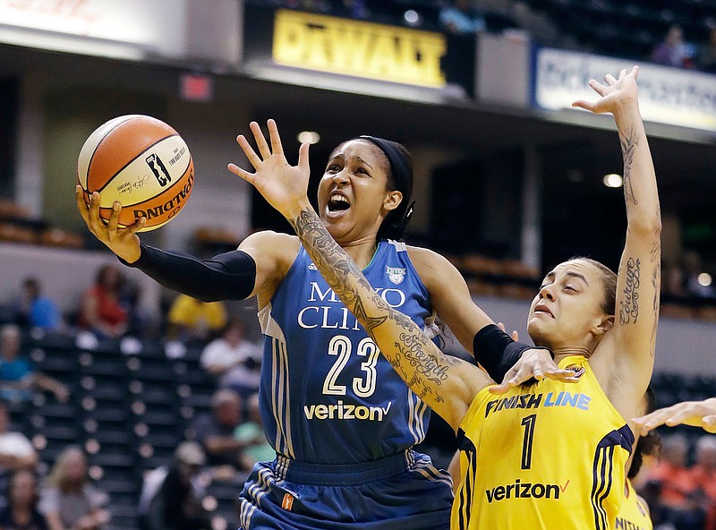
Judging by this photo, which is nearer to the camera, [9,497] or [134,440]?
[9,497]

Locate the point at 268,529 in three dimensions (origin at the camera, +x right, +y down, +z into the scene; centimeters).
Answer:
(-28, 83, 742)

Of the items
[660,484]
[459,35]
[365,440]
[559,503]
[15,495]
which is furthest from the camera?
[459,35]

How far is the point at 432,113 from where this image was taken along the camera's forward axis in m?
32.2

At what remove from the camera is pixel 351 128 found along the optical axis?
34437 millimetres

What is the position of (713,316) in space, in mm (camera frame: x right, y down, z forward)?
(5515, 798, 36469)

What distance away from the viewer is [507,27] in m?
34.5

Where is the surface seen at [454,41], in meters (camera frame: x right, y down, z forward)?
(1.26, -2.92, 30.77)

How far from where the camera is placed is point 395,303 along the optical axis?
7.72m

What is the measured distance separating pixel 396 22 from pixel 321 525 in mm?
23006

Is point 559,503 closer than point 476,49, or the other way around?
point 559,503

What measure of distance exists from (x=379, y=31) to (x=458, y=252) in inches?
213

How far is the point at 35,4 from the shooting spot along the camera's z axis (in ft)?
84.2

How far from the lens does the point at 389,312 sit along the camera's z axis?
6953mm

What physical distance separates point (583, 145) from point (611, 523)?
28.7 metres

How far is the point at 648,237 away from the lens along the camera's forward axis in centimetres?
663

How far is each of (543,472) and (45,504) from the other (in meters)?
10.7

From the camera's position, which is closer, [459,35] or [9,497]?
[9,497]

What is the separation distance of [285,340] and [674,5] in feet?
106

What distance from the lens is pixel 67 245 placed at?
27391 mm

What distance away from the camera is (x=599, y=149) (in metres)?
36.0

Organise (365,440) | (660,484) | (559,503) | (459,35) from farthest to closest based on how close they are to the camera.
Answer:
(459,35), (660,484), (365,440), (559,503)

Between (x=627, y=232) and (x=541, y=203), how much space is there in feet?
121
